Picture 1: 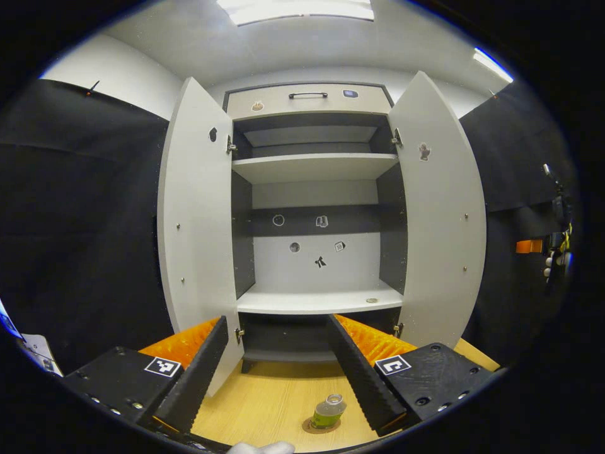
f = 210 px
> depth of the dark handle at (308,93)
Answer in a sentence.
Relative to the camera, the dark handle at (308,93) sits at a depth of 473 mm.
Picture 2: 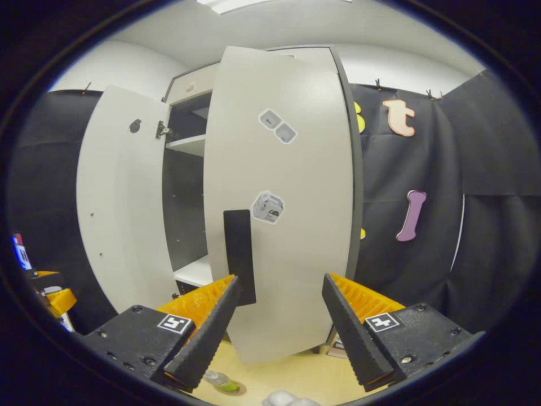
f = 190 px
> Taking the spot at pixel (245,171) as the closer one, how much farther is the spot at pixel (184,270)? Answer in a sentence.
Relative to the camera, the spot at pixel (184,270) is deeper than the spot at pixel (245,171) by 221 mm.
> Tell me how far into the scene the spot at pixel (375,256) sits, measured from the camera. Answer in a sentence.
Looking through the camera, the spot at pixel (375,256) is about 789 mm away.
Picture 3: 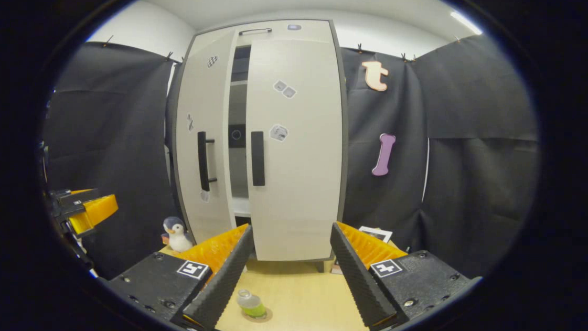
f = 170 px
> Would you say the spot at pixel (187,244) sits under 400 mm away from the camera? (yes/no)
no
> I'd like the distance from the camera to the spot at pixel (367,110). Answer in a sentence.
The camera sees the spot at pixel (367,110) at a depth of 944 mm.
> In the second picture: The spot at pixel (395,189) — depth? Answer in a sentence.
Relative to the camera, the spot at pixel (395,189) sits at a depth of 751 mm.
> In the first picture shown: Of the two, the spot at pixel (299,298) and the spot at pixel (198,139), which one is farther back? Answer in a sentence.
Looking at the spot at pixel (299,298) and the spot at pixel (198,139), the one further back is the spot at pixel (299,298).
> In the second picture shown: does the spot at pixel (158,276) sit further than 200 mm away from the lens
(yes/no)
yes
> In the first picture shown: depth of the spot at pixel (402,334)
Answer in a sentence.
The camera is separated from the spot at pixel (402,334) by 427 mm.
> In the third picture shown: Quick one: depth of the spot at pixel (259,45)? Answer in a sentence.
The spot at pixel (259,45) has a depth from the camera of 368 mm.
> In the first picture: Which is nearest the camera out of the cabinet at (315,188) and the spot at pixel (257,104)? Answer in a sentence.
Of the spot at pixel (257,104) and the cabinet at (315,188), the one nearer the lens is the spot at pixel (257,104).
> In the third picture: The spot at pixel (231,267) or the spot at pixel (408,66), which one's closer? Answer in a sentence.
In the depth comparison of the spot at pixel (408,66) and the spot at pixel (231,267), the closer one is the spot at pixel (231,267).
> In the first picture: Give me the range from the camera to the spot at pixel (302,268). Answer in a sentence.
The spot at pixel (302,268) appears at a camera distance of 757 mm.
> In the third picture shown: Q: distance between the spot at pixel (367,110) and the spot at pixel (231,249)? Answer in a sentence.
The actual distance between the spot at pixel (367,110) and the spot at pixel (231,249) is close to 1094 mm.
